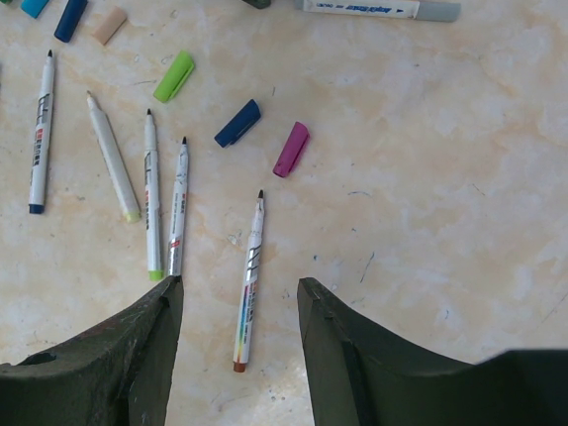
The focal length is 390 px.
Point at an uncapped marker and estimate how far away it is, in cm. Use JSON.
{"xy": [249, 277], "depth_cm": 28.6}
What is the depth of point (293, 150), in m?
0.29
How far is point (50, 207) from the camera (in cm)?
31.2
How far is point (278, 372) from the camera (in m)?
0.29
